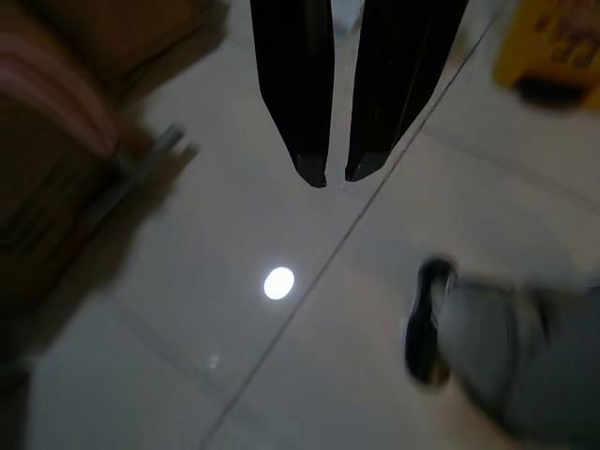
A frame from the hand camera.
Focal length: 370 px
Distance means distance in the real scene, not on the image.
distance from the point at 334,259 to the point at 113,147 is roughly 14.3 inches
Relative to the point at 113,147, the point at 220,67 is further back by 10.8 inches.
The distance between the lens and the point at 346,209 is 24.9 inches.
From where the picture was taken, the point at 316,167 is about 3.4 inches away.
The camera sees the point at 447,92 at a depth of 27.3 inches.
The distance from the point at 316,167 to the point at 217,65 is 31.5 inches.
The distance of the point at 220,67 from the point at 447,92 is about 18.2 inches.
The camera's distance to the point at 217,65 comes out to 30.9 inches.
